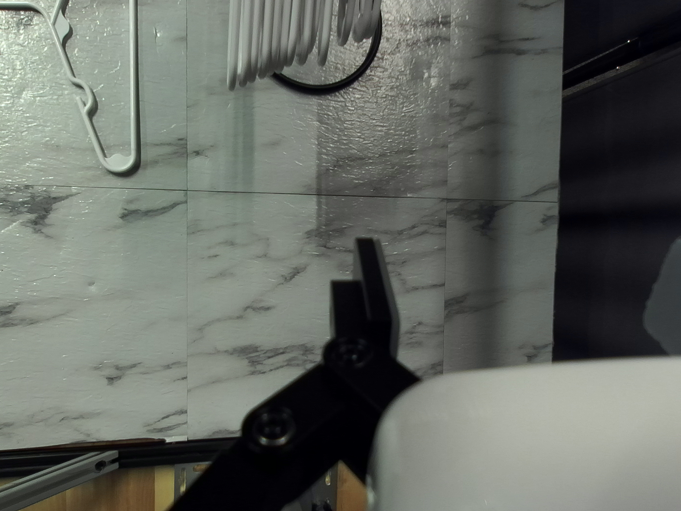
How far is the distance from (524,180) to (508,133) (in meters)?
0.064

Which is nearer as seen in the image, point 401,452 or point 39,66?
point 401,452

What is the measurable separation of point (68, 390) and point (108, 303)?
0.100 m

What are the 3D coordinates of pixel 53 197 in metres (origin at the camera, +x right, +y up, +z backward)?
(-0.299, 0.061, -0.504)

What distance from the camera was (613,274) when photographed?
73.9cm

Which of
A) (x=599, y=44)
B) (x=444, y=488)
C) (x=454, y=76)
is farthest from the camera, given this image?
(x=599, y=44)

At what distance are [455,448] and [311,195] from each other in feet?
1.726

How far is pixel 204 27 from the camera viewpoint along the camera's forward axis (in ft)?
1.778

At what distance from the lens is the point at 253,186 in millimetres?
562

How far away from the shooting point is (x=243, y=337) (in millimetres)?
564

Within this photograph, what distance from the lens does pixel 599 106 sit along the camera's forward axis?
29.37 inches

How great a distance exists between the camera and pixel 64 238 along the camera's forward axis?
509mm

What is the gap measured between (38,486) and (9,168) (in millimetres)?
312

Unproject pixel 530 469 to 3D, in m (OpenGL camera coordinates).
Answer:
(0.024, -0.027, -0.064)

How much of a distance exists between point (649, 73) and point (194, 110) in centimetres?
57.4

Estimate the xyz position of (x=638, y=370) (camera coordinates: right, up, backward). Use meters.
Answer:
(0.045, -0.017, -0.079)

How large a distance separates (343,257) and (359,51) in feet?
0.792

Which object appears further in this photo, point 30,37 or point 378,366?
point 30,37

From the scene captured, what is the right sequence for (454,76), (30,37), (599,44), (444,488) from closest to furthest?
(444,488)
(30,37)
(454,76)
(599,44)

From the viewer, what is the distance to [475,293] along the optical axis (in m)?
0.643

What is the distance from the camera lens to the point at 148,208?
53.1cm

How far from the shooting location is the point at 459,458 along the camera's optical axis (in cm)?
6.5

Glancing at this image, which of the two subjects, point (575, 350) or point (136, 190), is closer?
point (136, 190)
